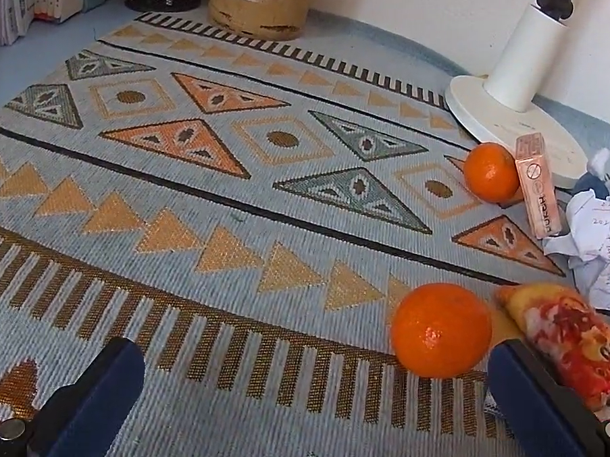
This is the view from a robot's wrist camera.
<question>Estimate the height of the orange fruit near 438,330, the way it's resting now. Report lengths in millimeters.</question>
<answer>31 mm</answer>
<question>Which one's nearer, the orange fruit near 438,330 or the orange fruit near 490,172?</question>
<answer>the orange fruit near 438,330</answer>
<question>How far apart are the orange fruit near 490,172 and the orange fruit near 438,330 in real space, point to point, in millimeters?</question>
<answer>139 mm</answer>
